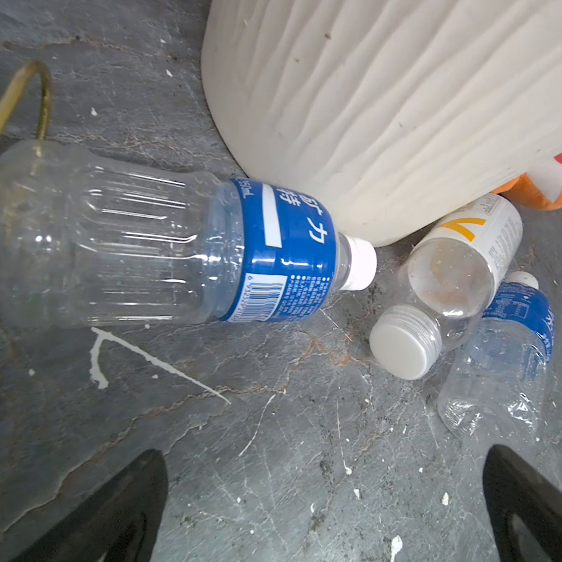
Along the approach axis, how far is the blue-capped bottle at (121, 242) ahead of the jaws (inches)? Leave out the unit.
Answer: 1.9
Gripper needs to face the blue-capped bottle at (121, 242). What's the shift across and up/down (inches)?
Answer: left by 2.7, up by 1.9
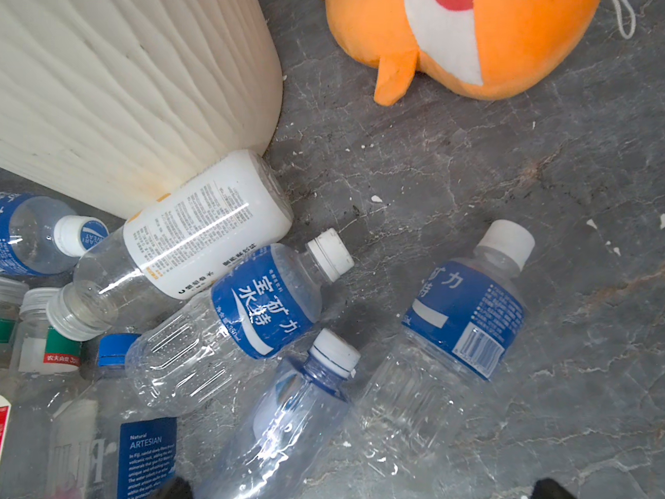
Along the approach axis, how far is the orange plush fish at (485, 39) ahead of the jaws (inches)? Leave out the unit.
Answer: 7.4
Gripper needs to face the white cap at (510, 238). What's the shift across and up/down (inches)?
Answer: right by 3.7, up by 0.8
